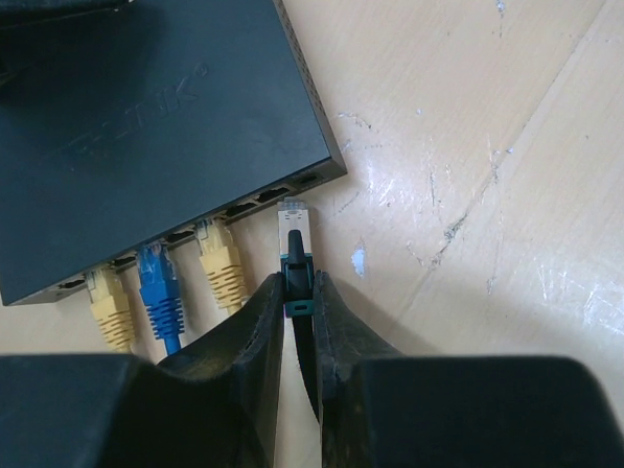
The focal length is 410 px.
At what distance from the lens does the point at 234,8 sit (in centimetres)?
15.5

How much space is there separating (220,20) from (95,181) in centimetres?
8.1

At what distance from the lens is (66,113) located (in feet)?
0.578

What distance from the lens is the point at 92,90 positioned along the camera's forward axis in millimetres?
173

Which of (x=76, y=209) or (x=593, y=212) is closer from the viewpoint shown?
(x=593, y=212)

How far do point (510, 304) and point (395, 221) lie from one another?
49mm

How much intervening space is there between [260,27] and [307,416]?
147 mm

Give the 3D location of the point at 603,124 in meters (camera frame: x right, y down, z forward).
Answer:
(0.098, -0.037, 0.136)

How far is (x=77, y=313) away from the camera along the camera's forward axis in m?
0.195

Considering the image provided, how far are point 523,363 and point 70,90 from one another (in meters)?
0.201

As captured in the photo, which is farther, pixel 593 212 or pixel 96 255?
pixel 96 255

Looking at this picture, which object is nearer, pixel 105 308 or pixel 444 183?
pixel 444 183

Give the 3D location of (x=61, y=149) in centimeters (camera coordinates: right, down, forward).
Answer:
(-10.7, -3.6, 17.5)

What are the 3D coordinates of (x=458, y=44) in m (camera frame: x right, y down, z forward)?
(0.055, -0.071, 0.153)

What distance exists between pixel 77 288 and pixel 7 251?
32 millimetres

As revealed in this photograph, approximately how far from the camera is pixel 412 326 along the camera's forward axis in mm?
149

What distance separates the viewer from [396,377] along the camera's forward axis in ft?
0.108

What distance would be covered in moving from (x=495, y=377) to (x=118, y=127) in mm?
172

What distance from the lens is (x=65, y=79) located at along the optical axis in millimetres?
178

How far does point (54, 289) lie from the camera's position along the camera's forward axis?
17.8 cm

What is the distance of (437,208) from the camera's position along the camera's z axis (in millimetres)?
150
